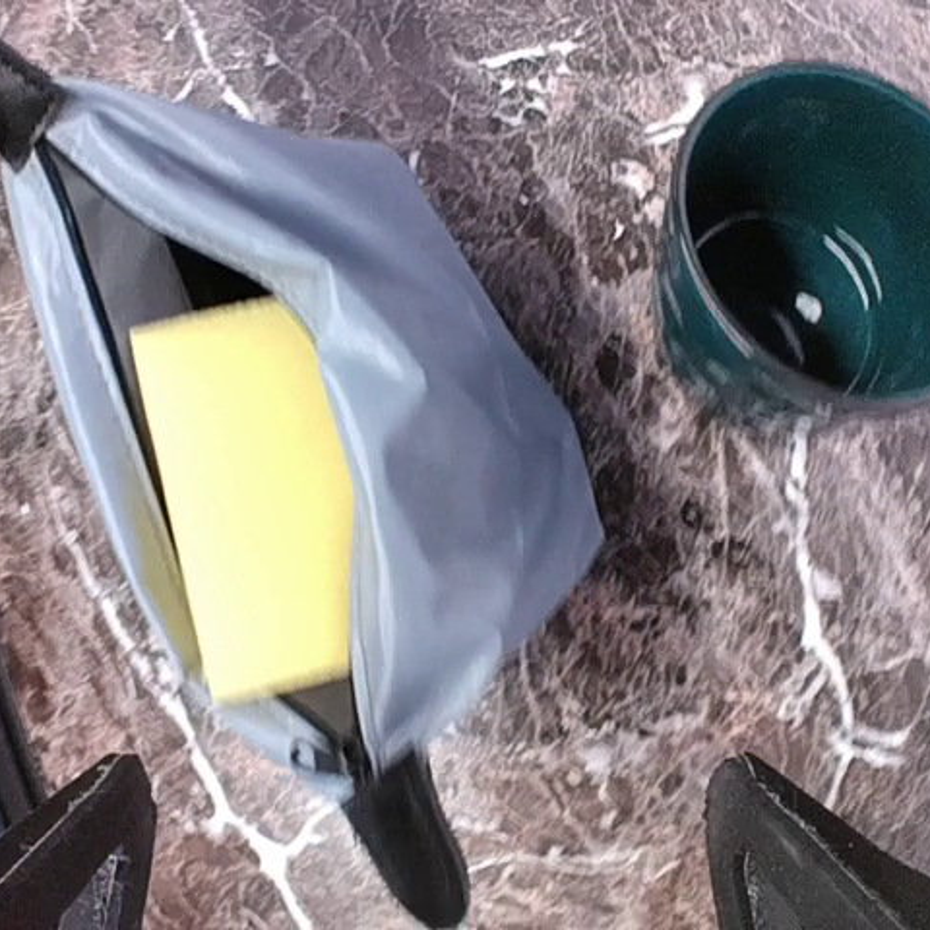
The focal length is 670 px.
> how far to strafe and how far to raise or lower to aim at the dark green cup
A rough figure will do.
right: 135 millimeters, then up: 68 millimeters
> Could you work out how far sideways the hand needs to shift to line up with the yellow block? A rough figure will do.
left: 36 millimeters
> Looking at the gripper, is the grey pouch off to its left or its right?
left
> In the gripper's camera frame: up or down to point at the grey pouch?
up
